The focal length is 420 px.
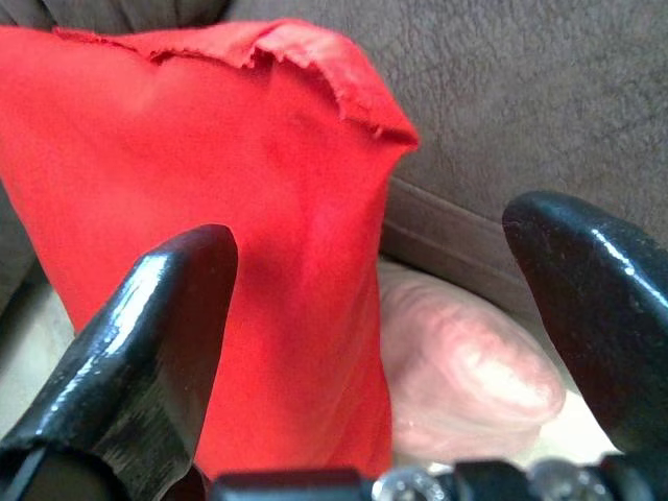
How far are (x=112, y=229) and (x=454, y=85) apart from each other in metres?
0.136

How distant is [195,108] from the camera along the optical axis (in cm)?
11.3

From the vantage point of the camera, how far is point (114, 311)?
0.063m

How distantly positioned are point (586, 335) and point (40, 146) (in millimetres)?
178

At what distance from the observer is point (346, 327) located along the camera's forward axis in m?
0.116

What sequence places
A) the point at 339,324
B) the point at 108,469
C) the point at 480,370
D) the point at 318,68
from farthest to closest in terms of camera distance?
the point at 480,370 > the point at 339,324 > the point at 318,68 > the point at 108,469

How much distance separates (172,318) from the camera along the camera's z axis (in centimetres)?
6.5

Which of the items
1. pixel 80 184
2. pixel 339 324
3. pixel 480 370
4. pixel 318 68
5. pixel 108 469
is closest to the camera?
pixel 108 469

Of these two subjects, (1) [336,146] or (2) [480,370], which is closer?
(1) [336,146]

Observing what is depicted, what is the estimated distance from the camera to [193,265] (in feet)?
0.246

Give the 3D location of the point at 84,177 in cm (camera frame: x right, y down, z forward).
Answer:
(-8.7, -2.3, 14.6)

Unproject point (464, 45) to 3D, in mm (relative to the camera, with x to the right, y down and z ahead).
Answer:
(49, -73, 153)

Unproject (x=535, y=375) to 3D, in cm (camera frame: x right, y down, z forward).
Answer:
(11.3, 7.3, 23.1)

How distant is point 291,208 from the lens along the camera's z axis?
0.346ft

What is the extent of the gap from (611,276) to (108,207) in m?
0.145

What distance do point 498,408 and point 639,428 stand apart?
0.171 meters

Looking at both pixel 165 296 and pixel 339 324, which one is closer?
pixel 165 296

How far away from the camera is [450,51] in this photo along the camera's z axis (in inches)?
6.18

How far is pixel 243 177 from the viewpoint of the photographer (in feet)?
0.372

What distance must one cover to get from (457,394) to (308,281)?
0.530 ft

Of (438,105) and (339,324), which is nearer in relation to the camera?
(339,324)

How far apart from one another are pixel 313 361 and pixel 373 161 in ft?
0.194

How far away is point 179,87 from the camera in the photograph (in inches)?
4.48
